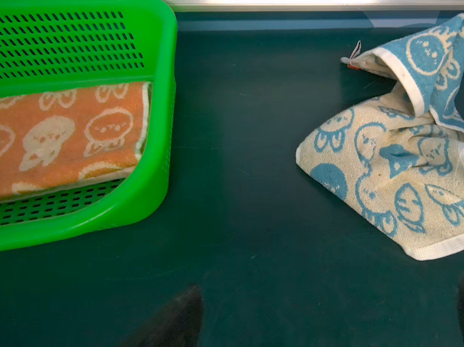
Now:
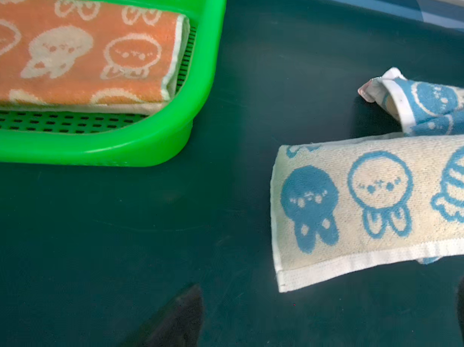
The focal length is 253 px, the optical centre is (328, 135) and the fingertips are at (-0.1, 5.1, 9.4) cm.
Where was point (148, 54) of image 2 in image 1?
[122, 124]
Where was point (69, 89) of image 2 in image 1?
[59, 172]
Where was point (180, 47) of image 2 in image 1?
[148, 111]
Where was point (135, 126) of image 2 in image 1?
[116, 190]
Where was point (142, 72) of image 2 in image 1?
[119, 142]
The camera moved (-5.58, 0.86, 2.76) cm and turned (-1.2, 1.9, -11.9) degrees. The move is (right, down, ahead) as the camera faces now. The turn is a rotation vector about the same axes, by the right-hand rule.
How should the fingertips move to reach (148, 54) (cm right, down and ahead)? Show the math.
Match in image 1: (122, 124)
Lens distortion: small
With the camera's turn undone = (122, 124) rotated by (1.2, -1.9, 11.9) degrees = (115, 74)
Parallax in x = 115 - 148 = -33 px
Pixels from centre = 115 - 328 = -213 px
Depth = (focal length * move right - pixels from centre * move ahead) / parallax = (253 * (-5.58) - (-213) * 2.76) / (-33) = (-1411.74 - (-587.88)) / (-33) = -823.86 / (-33) = 25.0 cm
Right of the camera ≈ -17.9 cm
Down from the camera ≈ -7.5 cm
From the fingertips = (right, down, depth) - fingertips = (-17.9, -7.5, 25.0) - (-0.1, 5.1, 9.4) = (-17.8, -12.6, 15.6) cm
Between the fingers? no
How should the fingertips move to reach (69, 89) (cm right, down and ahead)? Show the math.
Match in image 1: (59, 172)
Lens distortion: small
With the camera's turn undone = (59, 172) rotated by (1.2, -1.9, 11.9) degrees = (39, 109)
Parallax in x = 39 - 69 = -30 px
Pixels from centre = 39 - 328 = -289 px
Depth = (focal length * move right - pixels from centre * move ahead) / parallax = (253 * (-5.58) - (-289) * 2.76) / (-30) = (-1411.74 - (-797.64)) / (-30) = -614.1 / (-30) = 20.5 cm
Right of the camera ≈ -21.1 cm
Down from the camera ≈ -3.5 cm
From the fingertips = (right, down, depth) - fingertips = (-21.1, -3.5, 20.5) - (-0.1, 5.1, 9.4) = (-21.0, -8.6, 11.1) cm
Between the fingers? no
